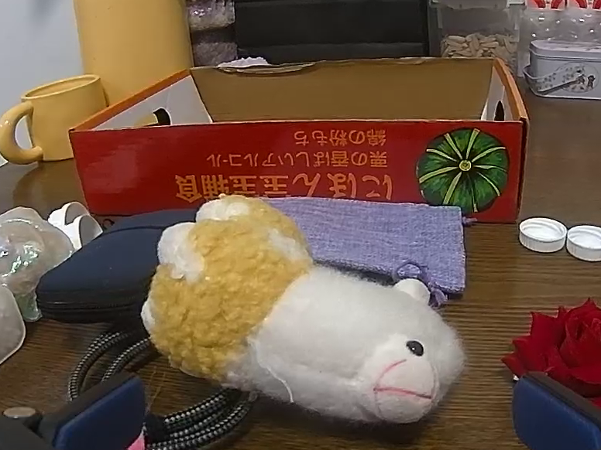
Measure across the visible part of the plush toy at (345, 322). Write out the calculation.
True size: about 11.6 cm
Endpoints: (158, 269), (463, 356)
Apparent size = sqrt((463 - 158)^2 + (356 - 269)^2) = 317 px
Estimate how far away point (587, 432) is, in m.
0.095
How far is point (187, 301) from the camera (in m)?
0.193
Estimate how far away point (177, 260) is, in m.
0.197
